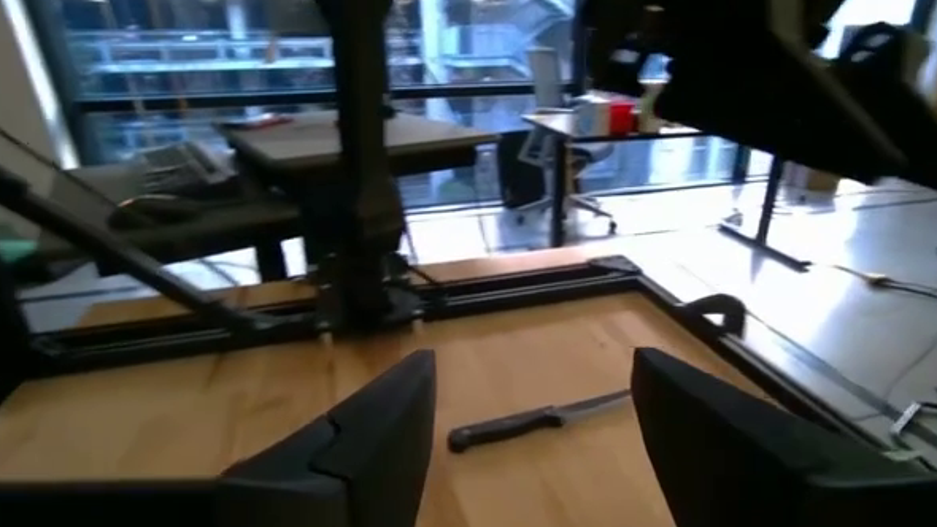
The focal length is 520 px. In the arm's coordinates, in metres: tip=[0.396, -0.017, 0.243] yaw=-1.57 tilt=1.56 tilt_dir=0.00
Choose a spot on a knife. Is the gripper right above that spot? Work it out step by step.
Knife: pixel (501, 429)
Going straight down, the gripper lands: below the picture
Gap right in the picture: about -0.015 m
Gap up in the picture: about 0.272 m
Picture right, in the arm's axes = (cos(yaw), sin(yaw)) = (cos(-1.57), sin(-1.57)) = (0.001, -1.000)
Picture up, in the arm's axes = (-sin(yaw), cos(yaw)) = (1.000, 0.001)
Move = gap right * picture right + gap up * picture up = -0.015 * (0.001, -1.000) + 0.272 * (1.000, 0.001) = (0.272, 0.015) m
Goal = tip + move = (0.396, -0.017) + (0.272, 0.015) = (0.668, -0.002) m
Length of the move = sqrt(0.272^2 + 0.015^2) = 0.272 m
Lined up (within 0.02 m)? 0.272 >= 0.02, so no
